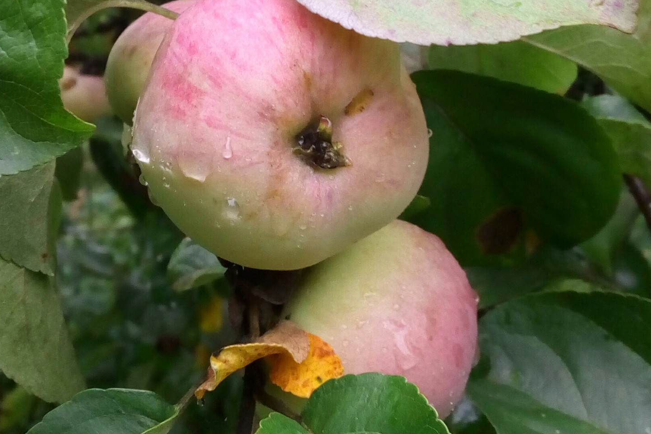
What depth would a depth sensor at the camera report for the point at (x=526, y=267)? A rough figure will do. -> 41 centimetres.
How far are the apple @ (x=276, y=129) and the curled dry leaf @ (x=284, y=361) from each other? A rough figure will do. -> 5 centimetres.
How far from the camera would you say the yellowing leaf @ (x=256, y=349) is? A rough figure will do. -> 28 centimetres.
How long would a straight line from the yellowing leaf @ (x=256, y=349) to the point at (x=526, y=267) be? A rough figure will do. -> 15 centimetres.
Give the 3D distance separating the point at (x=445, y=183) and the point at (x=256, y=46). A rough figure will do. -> 13 centimetres.
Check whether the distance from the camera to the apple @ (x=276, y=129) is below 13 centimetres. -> No.
